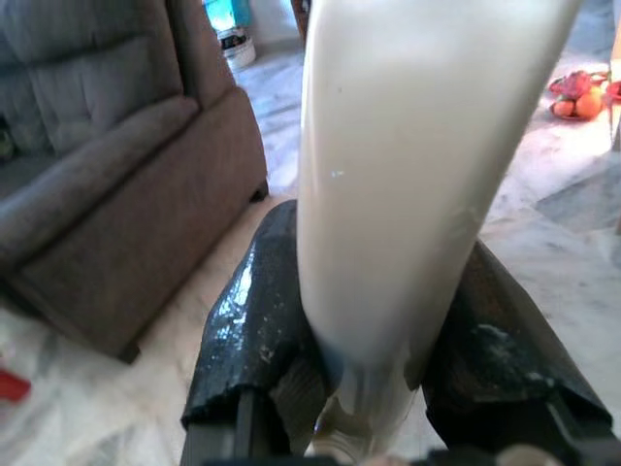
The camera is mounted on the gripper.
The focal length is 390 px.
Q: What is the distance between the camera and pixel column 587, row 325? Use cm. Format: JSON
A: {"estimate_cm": 85.2}
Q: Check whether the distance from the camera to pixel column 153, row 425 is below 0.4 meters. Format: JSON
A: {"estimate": false}
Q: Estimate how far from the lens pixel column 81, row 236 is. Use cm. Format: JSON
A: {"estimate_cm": 91.2}
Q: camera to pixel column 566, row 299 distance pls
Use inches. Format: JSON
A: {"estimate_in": 35.5}
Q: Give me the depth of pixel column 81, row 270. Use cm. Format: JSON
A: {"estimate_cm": 92.3}
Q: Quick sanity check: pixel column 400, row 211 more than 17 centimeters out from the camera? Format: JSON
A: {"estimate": false}
